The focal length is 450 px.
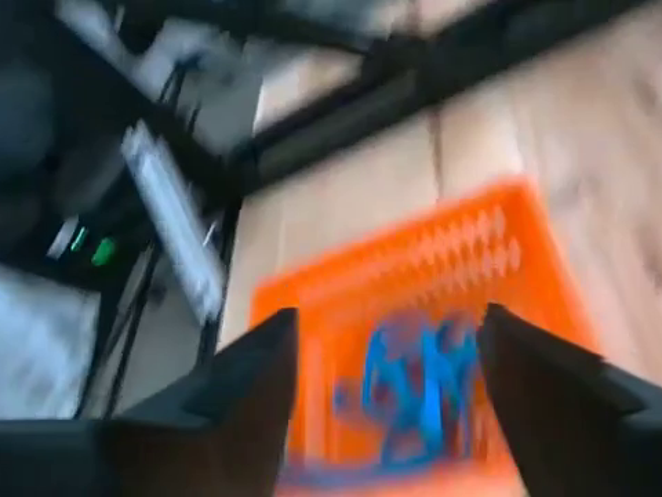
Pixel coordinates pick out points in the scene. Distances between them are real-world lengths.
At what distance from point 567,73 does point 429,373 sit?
0.208 metres

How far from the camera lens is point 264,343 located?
8.5 cm

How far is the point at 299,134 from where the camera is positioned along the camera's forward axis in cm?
39.2

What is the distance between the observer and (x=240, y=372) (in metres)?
0.072

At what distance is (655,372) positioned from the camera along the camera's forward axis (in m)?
0.173

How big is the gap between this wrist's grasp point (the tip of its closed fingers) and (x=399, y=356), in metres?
0.133

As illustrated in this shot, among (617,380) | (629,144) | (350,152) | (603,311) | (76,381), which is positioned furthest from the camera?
(76,381)

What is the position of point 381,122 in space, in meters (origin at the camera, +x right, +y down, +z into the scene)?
(0.039, -0.097, 0.342)

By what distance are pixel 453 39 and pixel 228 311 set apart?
265 millimetres

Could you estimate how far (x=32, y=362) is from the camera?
5.812ft

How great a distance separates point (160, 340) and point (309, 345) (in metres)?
1.762

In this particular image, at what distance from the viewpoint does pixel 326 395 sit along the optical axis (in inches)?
9.85

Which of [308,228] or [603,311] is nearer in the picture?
[603,311]

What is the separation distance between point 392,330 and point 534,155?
13.3 cm

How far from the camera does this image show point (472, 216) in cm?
20.2

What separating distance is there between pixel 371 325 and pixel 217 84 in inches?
116.59

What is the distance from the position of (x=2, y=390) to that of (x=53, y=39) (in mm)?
1814

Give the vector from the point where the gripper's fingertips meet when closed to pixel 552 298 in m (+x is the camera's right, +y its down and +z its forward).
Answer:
(0.071, 0.001, 0.062)

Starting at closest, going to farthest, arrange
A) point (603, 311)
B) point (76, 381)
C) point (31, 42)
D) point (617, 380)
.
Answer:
point (617, 380) < point (603, 311) < point (31, 42) < point (76, 381)

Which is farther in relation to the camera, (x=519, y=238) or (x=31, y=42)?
(x=31, y=42)

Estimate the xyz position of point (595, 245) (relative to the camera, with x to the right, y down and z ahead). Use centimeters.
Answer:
(12.9, -0.2, 21.2)

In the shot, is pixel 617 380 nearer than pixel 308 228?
Yes

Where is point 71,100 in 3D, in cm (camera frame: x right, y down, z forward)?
(-18.2, -10.4, 32.1)

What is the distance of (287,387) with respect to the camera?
91 millimetres

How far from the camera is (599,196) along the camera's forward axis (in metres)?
0.223

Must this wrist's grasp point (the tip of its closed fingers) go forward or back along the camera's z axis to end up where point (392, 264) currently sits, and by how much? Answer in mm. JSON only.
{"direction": "forward", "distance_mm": 119}

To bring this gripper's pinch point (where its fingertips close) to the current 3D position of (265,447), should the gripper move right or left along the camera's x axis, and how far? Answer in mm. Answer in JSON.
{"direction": "left", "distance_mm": 27}
